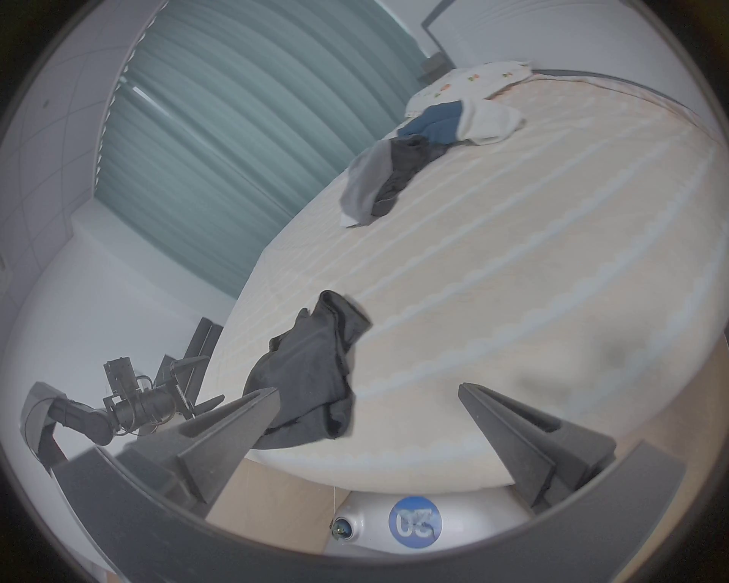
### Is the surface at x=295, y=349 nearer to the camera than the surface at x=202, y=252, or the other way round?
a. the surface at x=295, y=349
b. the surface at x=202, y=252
a.

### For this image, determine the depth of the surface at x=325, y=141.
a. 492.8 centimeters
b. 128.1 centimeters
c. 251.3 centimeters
b.

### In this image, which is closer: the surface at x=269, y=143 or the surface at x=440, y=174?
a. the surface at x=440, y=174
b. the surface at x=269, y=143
a.

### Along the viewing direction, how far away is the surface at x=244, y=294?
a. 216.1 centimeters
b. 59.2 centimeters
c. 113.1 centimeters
c.

